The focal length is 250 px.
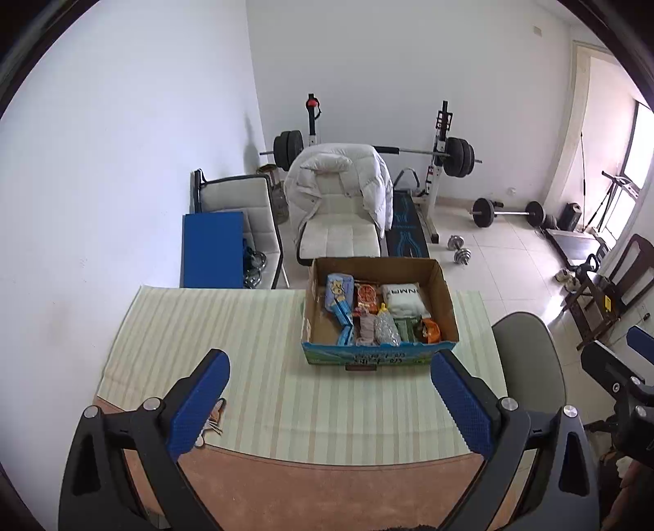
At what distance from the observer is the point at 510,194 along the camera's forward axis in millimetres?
2020

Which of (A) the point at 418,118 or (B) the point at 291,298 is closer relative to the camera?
(B) the point at 291,298

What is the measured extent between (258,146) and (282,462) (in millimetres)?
2102

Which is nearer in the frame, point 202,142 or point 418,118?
point 202,142

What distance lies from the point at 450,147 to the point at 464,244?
2.634ft

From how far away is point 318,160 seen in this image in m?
1.244

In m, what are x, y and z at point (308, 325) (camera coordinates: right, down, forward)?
(-0.046, 0.112, 0.572)

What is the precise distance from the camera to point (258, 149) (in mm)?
1836

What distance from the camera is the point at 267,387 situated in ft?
1.750

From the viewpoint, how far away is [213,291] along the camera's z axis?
73.4 cm

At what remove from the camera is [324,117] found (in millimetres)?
1738

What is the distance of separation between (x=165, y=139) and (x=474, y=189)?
2.511 meters

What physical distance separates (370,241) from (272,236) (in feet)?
1.657

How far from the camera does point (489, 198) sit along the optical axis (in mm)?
2112

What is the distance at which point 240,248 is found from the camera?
3.612 ft

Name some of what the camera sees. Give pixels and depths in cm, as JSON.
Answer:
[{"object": "table", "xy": [245, 367], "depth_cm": 56.6}]

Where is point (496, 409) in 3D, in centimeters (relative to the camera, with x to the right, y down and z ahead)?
(5.8, 4.6, 6.4)

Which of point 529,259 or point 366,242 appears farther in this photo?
point 529,259
